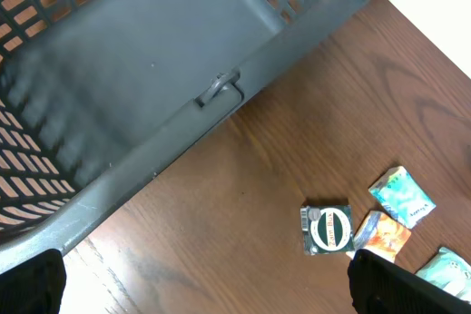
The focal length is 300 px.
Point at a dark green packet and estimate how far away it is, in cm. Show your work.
Location: (326, 220)
Opposite edges: (302, 231), (351, 227)
Apparent size = √((351 - 302)² + (231 - 227)²) = 49 px
Physical size ≈ 6.5 cm
Depth = focal length × physical size / apparent size = 300 × 6.5 / 49 = 39.8 cm
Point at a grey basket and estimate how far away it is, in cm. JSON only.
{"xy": [55, 117], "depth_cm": 37.2}
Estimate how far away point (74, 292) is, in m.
0.371
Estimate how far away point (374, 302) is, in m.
0.079
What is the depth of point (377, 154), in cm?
43.8
